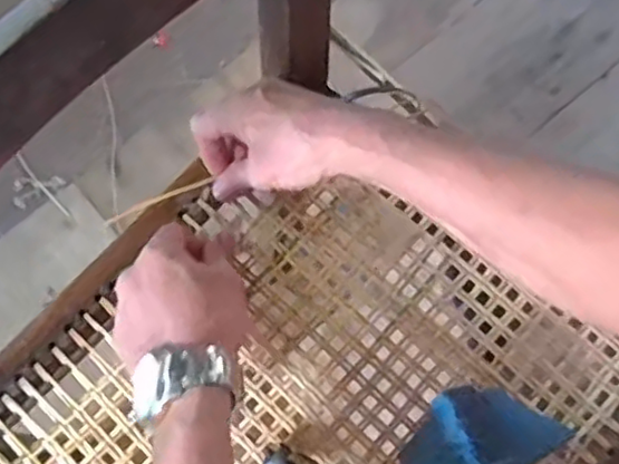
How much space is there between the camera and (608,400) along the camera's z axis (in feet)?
1.629

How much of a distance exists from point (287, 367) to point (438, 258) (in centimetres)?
13.8

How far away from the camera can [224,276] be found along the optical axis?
46.5 cm

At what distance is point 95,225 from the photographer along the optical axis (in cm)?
99.3

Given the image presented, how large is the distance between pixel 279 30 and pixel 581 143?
2.217 ft

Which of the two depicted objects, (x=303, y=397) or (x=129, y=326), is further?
(x=303, y=397)

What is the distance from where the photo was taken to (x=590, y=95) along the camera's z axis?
1.069 m

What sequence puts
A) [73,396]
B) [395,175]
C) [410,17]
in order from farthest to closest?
[410,17], [73,396], [395,175]

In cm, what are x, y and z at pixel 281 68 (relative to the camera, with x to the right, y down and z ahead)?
(-2.1, -11.8, 52.7)

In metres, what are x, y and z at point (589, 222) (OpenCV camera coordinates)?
(0.146, -0.004, 0.386)

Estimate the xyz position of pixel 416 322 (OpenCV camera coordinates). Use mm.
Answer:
(76, 66, 515)

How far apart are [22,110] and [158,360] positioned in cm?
15.5

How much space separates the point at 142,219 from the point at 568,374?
329 mm

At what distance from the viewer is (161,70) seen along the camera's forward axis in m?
1.084

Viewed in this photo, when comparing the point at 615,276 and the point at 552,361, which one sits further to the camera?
the point at 552,361

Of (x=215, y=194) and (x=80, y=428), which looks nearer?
(x=80, y=428)

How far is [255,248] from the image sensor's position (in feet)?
1.751

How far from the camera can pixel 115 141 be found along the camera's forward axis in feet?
3.421

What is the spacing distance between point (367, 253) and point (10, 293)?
61.6cm

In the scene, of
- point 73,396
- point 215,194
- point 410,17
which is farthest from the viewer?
point 410,17

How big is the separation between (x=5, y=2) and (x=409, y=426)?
104.1cm

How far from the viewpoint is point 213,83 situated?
106.2 centimetres

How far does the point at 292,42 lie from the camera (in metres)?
0.515
